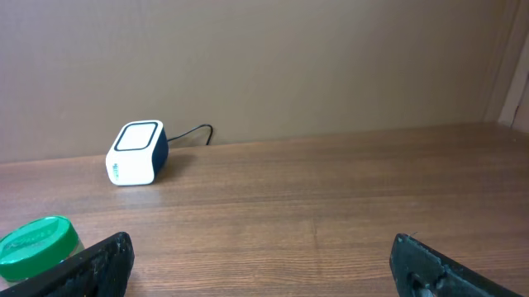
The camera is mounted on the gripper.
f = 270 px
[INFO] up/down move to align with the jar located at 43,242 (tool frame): down: 12 centimetres
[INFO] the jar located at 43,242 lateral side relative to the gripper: left
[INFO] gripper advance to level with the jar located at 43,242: 12 centimetres
